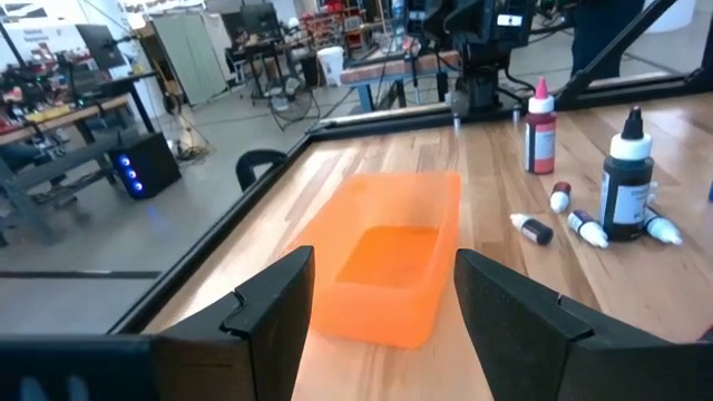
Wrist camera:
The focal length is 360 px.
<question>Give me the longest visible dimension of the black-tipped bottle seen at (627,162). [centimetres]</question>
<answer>11.8 centimeters.</answer>
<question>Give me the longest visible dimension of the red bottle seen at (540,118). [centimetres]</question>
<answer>11.6 centimeters.</answer>
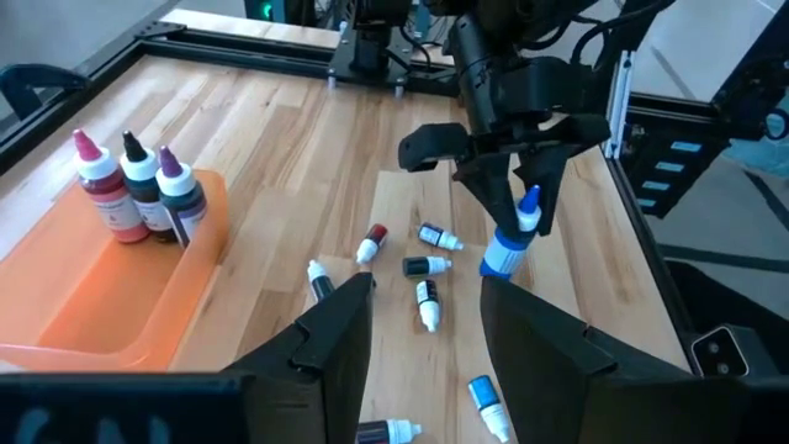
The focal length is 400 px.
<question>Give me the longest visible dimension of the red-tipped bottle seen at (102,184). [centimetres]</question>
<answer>11.2 centimeters.</answer>
